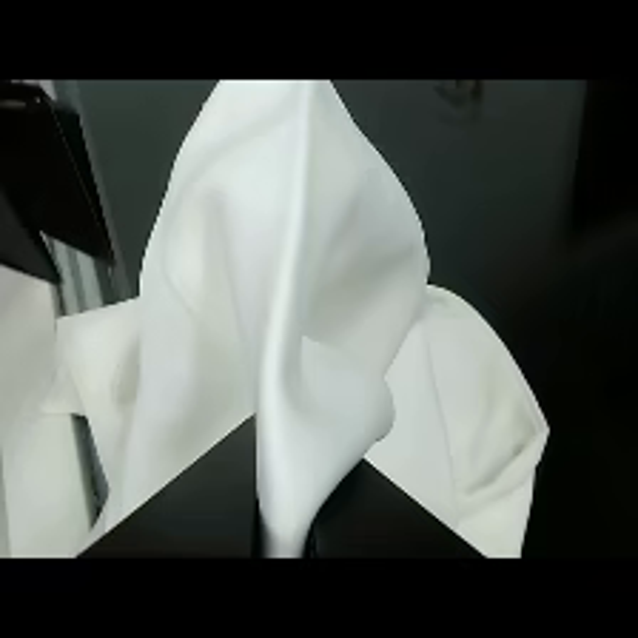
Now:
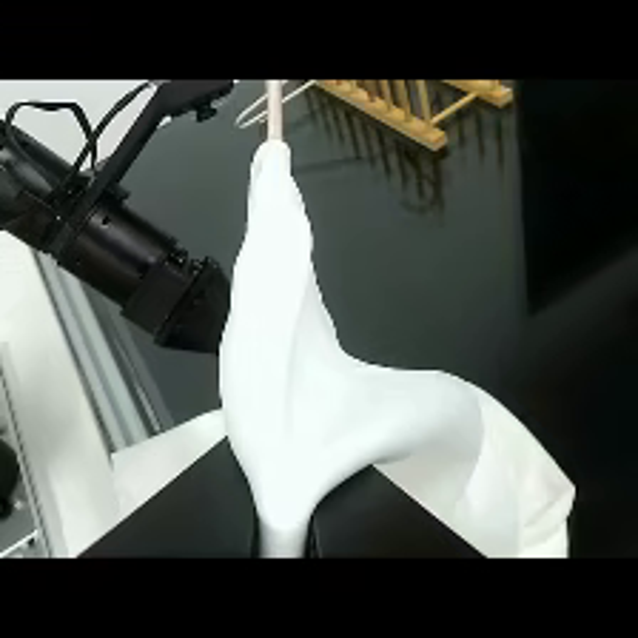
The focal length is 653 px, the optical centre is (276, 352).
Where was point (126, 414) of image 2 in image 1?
[83, 272]
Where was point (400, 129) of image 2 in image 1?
out of view
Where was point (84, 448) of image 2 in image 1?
[32, 301]
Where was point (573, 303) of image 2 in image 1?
[604, 219]
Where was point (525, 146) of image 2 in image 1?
out of view
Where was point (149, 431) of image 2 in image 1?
[103, 294]
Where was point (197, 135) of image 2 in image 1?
out of view
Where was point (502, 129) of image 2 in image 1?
out of view
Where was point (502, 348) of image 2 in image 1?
[507, 261]
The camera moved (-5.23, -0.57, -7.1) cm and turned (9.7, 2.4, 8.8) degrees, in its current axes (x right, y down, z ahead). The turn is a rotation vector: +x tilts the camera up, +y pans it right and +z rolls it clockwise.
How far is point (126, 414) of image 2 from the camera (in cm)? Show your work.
In image 1: (83, 272)
Lens distortion: small
With the camera's turn undone = (83, 272) rotated by (-9.7, -2.4, -8.8) degrees = (52, 415)
Parallax in x = 52 − 126 = -74 px
Pixels from centre = 52 − 276 = -224 px
Depth = (focal length × move right − pixels from centre × move ahead) / parallax = (653 × (-5.23) − (-224) × (-7.1)) / (-74) = (-3415.19 − 1590.4) / (-74) = -5005.59 / (-74) = 67.6 cm
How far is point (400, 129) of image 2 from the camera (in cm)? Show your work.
In image 1: out of view, so can't triangulate
Depth ≈ 82.3 cm
